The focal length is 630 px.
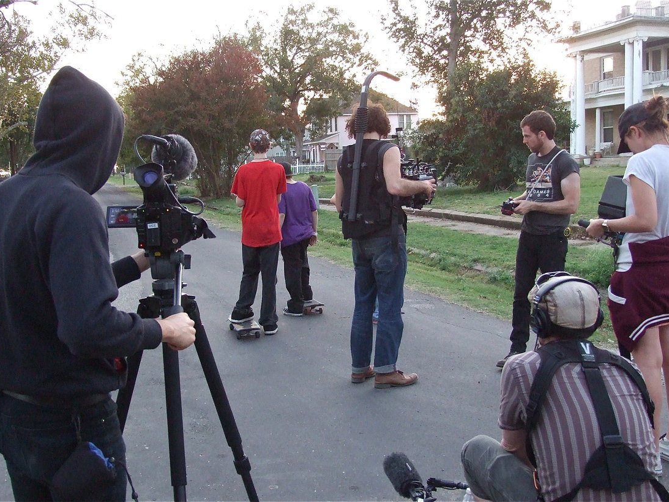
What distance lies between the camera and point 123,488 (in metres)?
2.11

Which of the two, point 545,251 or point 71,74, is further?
point 545,251

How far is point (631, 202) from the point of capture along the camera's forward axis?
11.9 ft

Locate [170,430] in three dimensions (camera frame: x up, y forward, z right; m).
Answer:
(-0.74, 2.57, -0.67)

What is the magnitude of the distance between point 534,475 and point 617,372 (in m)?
0.55

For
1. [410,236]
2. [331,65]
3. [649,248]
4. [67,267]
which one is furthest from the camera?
[331,65]

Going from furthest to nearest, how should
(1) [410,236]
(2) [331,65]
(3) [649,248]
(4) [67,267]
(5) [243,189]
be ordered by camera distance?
1. (2) [331,65]
2. (1) [410,236]
3. (5) [243,189]
4. (3) [649,248]
5. (4) [67,267]

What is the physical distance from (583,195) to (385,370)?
42.1 ft

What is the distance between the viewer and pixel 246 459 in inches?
115

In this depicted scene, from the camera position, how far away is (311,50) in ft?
165

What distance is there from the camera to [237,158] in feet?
95.8

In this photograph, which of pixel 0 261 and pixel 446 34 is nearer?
pixel 0 261

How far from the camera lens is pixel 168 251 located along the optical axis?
2.56 meters

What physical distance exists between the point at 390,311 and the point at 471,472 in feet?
6.43

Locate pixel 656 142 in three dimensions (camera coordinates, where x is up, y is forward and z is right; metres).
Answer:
(0.62, 3.59, 1.84)

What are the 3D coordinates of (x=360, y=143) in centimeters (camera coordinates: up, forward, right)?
(77, 451, 19)

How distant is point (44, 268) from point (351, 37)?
52.2 m

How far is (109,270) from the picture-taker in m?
1.90

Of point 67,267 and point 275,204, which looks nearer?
point 67,267

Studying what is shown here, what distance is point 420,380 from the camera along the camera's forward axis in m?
4.85

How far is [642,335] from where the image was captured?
140 inches

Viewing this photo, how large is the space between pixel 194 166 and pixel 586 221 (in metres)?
2.62

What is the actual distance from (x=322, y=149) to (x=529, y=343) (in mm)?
70621
